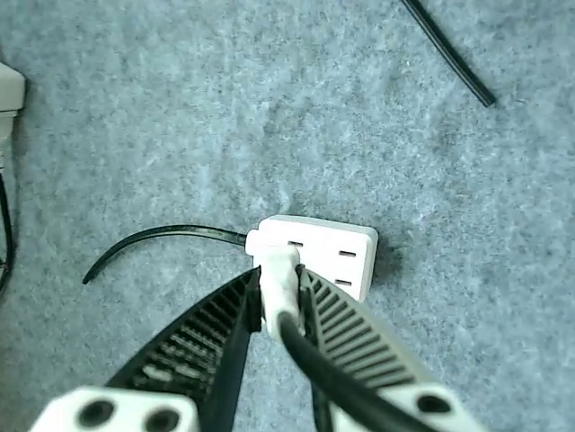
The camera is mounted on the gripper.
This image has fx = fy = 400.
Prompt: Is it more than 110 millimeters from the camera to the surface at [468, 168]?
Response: yes

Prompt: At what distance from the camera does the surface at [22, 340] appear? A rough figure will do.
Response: 286 millimeters

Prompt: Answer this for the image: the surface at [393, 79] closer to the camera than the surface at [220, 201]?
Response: yes

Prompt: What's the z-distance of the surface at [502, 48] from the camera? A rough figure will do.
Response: 142 millimeters

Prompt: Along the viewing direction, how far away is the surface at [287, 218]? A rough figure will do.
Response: 176 millimeters

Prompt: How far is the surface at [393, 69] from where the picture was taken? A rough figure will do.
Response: 156 millimeters

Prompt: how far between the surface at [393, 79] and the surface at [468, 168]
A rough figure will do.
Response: 45 millimeters

